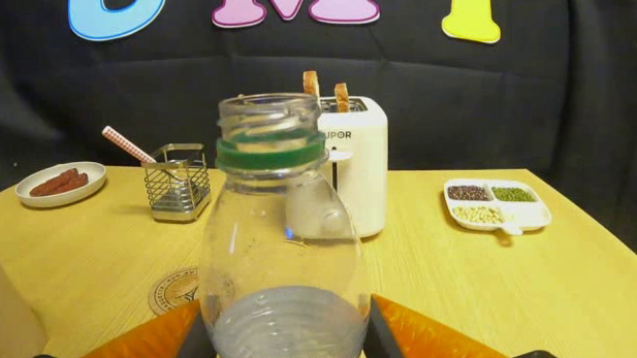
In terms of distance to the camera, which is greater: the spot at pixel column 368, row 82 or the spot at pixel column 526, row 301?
the spot at pixel column 368, row 82
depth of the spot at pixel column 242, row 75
about 64.8 cm
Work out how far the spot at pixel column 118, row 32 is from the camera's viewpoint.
about 59.9 cm
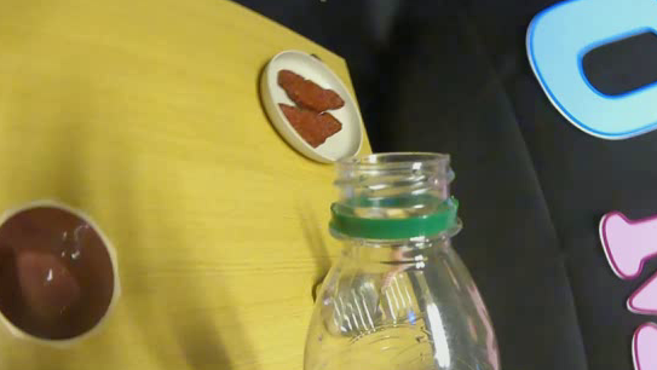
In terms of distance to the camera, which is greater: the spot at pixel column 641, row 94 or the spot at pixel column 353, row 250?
the spot at pixel column 641, row 94
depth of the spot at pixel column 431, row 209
about 8.9 cm
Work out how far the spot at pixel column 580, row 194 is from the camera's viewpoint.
about 50.5 cm
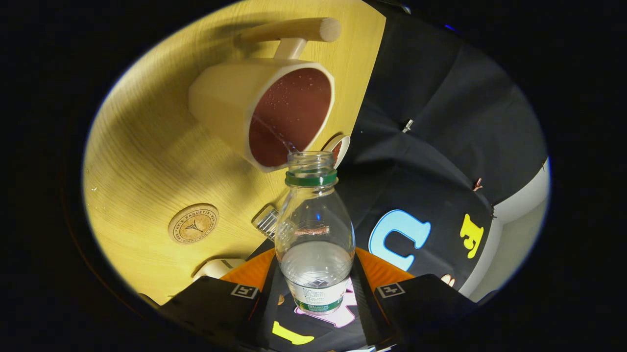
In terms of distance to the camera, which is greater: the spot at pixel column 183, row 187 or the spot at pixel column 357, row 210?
the spot at pixel column 357, row 210
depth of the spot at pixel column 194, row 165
about 14.9 cm
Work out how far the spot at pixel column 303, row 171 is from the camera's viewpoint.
about 9.0 cm
